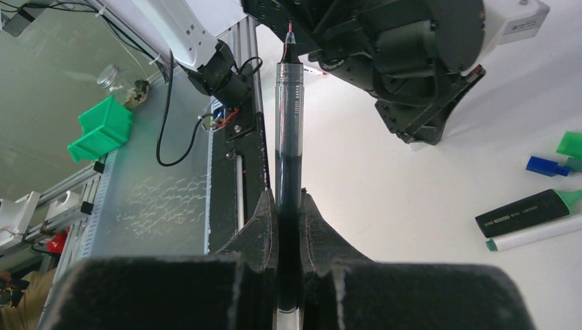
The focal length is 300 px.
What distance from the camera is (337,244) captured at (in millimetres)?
86

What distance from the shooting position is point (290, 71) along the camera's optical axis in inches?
3.89

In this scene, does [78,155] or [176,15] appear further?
[78,155]

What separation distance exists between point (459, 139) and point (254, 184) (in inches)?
12.16

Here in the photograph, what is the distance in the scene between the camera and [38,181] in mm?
2497

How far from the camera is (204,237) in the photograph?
497 millimetres

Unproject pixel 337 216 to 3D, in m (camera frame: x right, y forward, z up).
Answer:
(0.059, 0.399, -0.070)

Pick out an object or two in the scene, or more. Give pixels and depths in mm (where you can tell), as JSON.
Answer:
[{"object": "green cap", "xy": [569, 144]}, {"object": "white pen", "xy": [531, 236], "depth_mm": 281}]

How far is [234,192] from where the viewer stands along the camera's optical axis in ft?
1.673

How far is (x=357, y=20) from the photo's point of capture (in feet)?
0.648

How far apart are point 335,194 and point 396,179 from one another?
0.084m

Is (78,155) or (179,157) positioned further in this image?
(78,155)

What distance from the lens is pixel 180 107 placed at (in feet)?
2.436

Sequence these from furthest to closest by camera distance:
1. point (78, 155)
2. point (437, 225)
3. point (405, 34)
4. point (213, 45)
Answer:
point (78, 155)
point (213, 45)
point (437, 225)
point (405, 34)

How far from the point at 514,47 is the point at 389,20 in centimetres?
30.9

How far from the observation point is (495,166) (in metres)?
0.331

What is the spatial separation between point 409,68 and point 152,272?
0.679ft

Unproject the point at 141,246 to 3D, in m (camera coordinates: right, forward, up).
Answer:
(-0.294, 0.568, -0.157)
